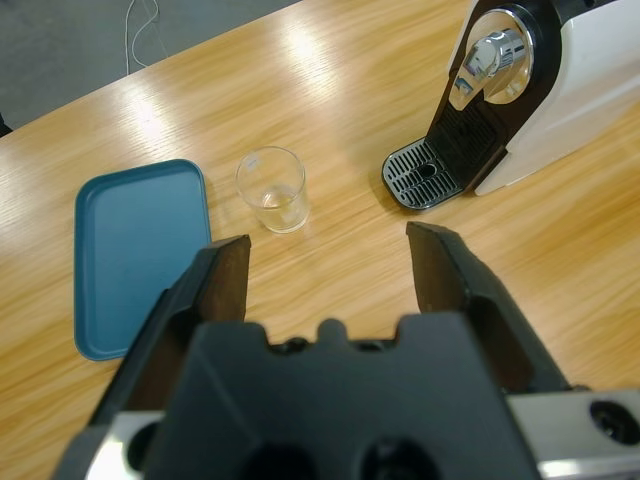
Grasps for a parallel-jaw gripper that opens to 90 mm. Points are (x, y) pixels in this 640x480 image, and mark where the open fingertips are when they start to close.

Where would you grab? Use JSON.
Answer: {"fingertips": [[236, 200], [309, 169]]}

